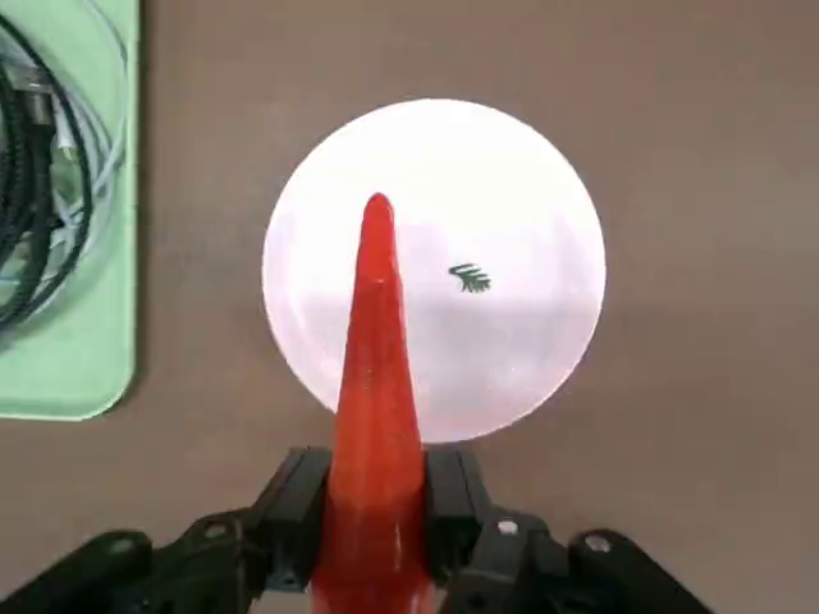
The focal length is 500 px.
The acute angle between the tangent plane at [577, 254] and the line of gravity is 66°.
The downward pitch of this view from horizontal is 84°.
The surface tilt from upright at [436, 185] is 85°.
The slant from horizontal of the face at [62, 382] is 0°.
